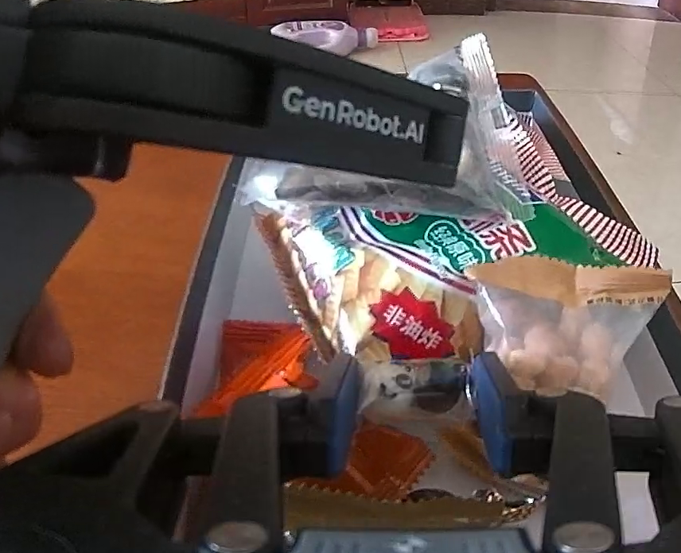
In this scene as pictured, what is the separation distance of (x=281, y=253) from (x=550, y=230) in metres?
0.101

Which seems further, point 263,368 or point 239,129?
point 263,368

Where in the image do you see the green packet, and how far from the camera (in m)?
[459,236], 0.196 m

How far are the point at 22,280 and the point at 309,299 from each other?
0.114 metres

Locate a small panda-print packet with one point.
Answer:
(411, 382)

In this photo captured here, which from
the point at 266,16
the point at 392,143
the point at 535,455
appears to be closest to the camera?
the point at 535,455

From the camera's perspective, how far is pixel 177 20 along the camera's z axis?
90 millimetres

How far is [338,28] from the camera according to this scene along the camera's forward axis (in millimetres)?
1722

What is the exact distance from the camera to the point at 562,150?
30.0 centimetres

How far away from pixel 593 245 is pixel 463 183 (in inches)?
2.04

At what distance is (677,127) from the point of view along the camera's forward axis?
4.406ft

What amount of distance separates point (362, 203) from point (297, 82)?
105 mm

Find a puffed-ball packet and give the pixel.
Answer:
(563, 322)

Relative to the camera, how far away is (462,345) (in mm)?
180

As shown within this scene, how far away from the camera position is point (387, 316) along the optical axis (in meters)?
0.190

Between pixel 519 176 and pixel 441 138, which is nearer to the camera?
pixel 441 138

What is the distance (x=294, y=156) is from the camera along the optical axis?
0.376ft

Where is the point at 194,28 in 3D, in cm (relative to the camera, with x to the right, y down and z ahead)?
(-2.6, -4.1, 9.2)

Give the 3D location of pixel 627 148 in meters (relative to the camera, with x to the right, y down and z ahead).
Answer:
(0.683, -0.301, 1.265)

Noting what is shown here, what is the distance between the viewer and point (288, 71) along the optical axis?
108 millimetres
